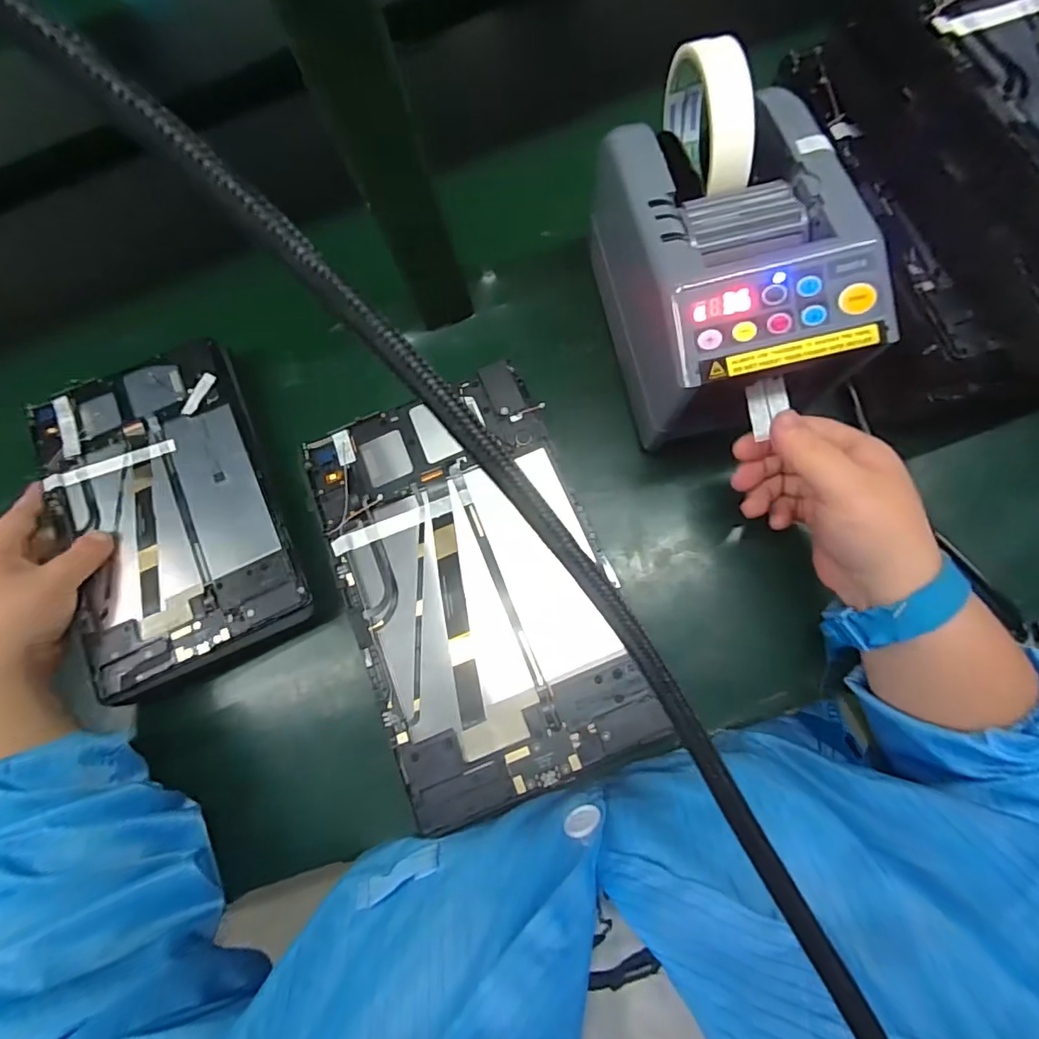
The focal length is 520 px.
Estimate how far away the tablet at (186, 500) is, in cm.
37.3
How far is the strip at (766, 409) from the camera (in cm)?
28.1
